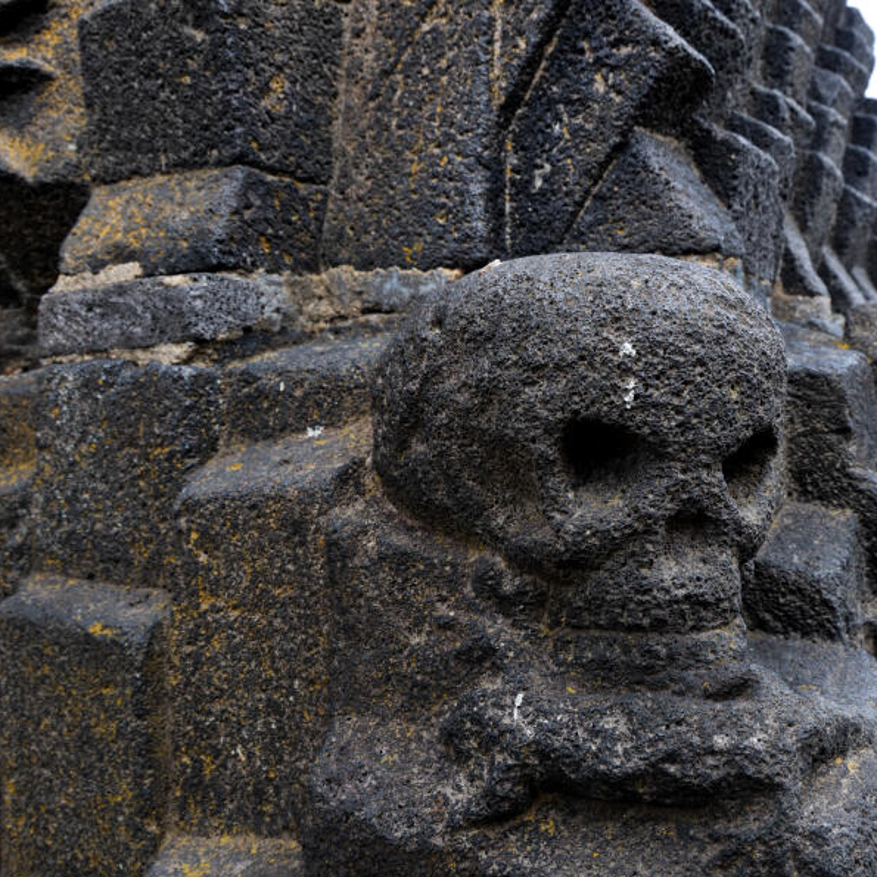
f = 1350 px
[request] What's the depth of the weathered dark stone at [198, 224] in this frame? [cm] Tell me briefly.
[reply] It's about 75.7 centimeters away.
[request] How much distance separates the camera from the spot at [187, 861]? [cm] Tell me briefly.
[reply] The camera is 70.7 centimeters from the spot at [187, 861].
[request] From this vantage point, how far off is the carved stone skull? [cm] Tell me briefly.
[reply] Maybe 59.5 centimeters.
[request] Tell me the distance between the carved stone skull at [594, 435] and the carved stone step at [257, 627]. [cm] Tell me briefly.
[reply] It comes to 22.5 centimeters.
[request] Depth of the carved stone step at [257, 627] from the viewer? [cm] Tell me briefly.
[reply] About 69.9 centimeters.
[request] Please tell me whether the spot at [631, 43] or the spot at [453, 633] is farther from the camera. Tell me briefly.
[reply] Probably the spot at [631, 43].
